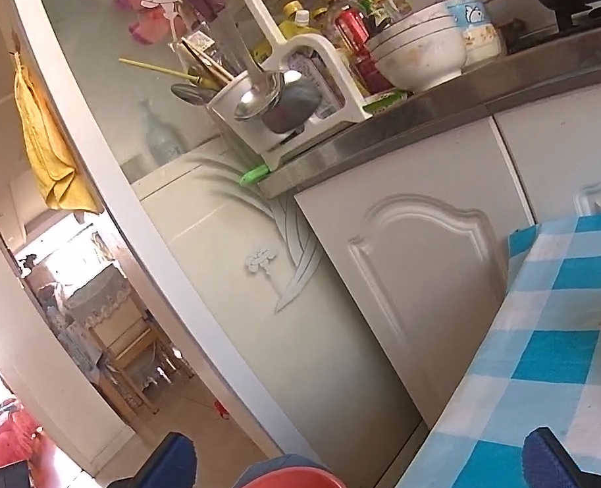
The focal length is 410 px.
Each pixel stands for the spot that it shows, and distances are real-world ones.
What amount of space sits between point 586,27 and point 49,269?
14.442 ft

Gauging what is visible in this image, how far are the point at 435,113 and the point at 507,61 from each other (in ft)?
0.38

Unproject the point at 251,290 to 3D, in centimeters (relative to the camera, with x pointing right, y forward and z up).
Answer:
(-9.4, 76.4, -8.5)

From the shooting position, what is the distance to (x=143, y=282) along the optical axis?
2.312 ft

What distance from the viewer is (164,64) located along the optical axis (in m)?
0.72

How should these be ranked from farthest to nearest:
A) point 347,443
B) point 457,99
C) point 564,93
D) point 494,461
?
point 347,443, point 457,99, point 564,93, point 494,461

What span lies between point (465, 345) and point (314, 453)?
370mm

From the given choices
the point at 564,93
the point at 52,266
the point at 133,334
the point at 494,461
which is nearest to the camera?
the point at 494,461

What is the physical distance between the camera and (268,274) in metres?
0.79

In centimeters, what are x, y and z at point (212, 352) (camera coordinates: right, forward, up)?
(-15.2, 65.8, -17.6)

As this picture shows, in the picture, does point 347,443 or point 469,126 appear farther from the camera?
point 347,443

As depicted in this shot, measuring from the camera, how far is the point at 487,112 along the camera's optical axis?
0.42 metres

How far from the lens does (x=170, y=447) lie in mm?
92

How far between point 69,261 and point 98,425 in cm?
189.4

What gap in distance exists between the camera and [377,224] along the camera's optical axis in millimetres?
633

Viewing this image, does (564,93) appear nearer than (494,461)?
No

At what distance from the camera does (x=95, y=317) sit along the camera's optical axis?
2185mm

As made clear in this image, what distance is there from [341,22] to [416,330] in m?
0.57

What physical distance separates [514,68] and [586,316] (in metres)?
0.26

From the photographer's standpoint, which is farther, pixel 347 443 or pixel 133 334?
pixel 133 334

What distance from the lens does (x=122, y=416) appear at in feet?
7.74

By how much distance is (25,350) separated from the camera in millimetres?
1978

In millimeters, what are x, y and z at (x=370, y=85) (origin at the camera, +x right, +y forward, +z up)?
(99, 587, 248)
